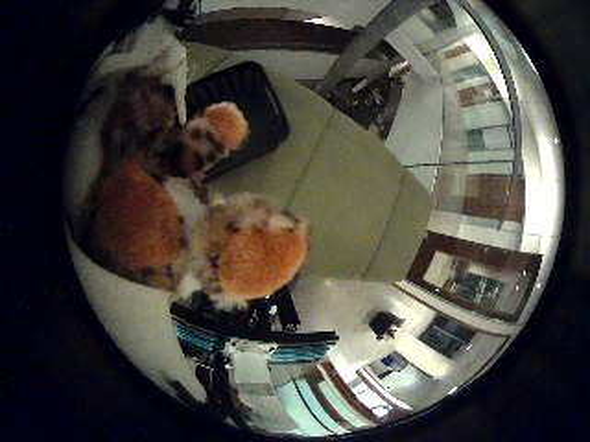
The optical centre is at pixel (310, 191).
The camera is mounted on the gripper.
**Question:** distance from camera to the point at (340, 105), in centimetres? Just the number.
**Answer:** 450.4

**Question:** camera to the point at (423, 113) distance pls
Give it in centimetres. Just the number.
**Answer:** 263.2

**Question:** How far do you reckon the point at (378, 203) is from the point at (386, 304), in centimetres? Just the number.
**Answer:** 198.4

